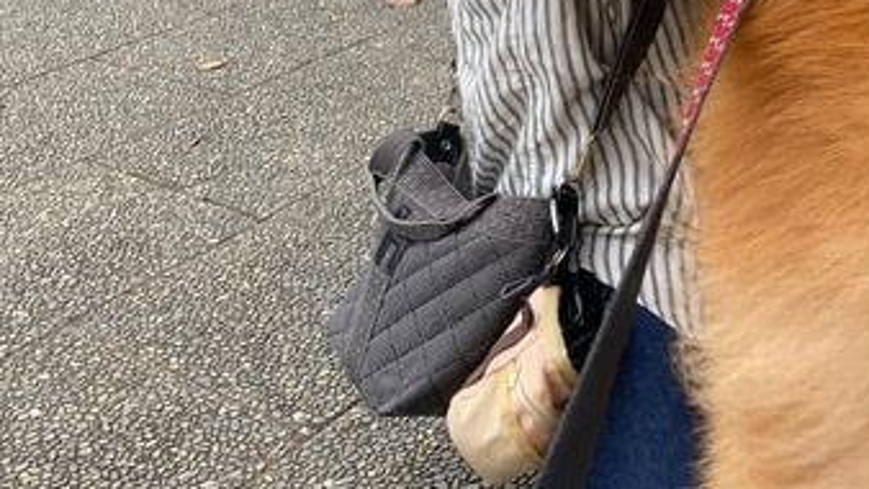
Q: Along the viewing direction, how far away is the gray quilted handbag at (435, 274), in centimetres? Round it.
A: 196 centimetres.
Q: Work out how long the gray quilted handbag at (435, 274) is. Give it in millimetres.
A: 287 millimetres.
